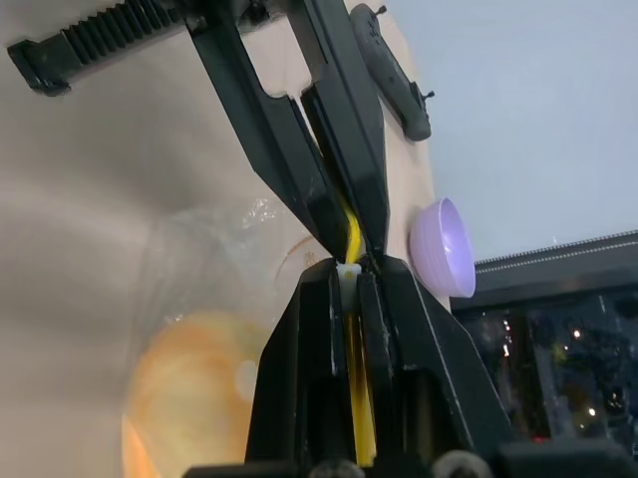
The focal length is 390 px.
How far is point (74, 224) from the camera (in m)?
0.17
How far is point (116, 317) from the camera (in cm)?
17.0
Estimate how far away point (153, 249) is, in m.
0.19
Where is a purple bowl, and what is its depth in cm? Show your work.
Pixel: (440, 241)
Edges: (428, 206), (453, 296)
Span in pixels = sqrt((453 - 428)^2 + (296 - 206)^2) = 93 px
Real span: about 11.8 cm
Depth = focal length * real span / span in pixels = 390 * 11.8 / 93 = 49.5 cm
